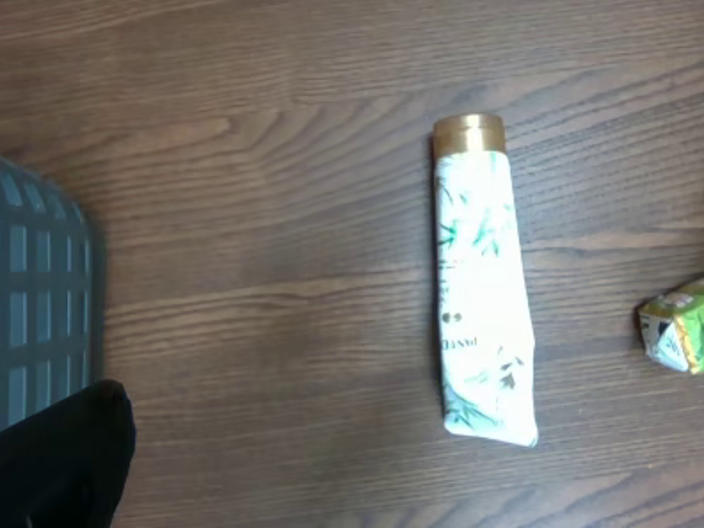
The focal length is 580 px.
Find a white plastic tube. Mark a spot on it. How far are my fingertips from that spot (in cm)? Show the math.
Where the fingertips would meet: pixel (418, 414), depth ≈ 9.5 cm
White plastic tube: pixel (482, 296), depth ≈ 35.6 cm
Ahead = object depth − fingertip depth = 35.6 − 9.5 = 26.1 cm
Right of the fingertips ≈ 3.7 cm
Down from the fingertips ≈ 1.9 cm
Straight-line distance = √(ahead² + right² + down²) = √(26.1² + 3.7² + 1.9²) = 26.4 cm
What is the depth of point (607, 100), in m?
0.42
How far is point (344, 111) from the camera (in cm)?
41.3
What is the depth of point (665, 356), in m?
0.36
